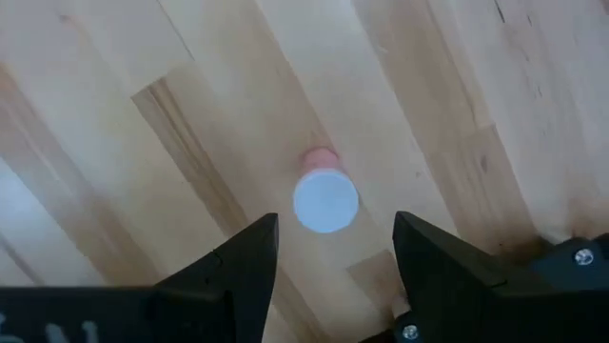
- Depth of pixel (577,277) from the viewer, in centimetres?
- 17.6 cm.
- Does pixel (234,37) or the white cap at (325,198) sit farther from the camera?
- Pixel (234,37).
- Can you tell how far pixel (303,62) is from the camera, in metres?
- 0.170 m.
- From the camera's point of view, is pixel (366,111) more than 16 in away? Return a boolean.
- False
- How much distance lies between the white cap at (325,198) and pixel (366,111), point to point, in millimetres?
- 72 mm.
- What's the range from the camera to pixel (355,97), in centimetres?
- 17.5 cm.
